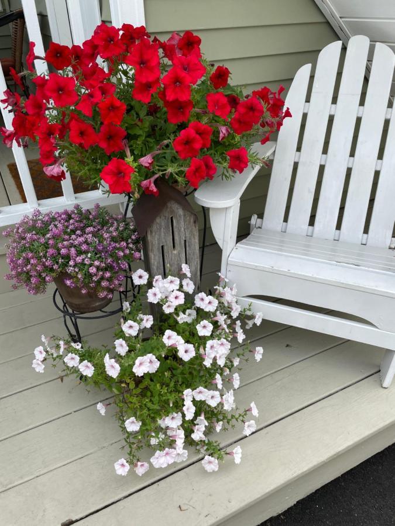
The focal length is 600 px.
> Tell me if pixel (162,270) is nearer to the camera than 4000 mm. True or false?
True
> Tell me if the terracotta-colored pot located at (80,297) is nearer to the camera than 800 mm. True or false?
False
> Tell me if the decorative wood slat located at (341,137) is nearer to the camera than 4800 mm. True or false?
True
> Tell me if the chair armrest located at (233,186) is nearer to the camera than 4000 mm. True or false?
True
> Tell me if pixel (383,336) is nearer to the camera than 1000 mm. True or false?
False
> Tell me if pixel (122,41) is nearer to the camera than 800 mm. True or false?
False
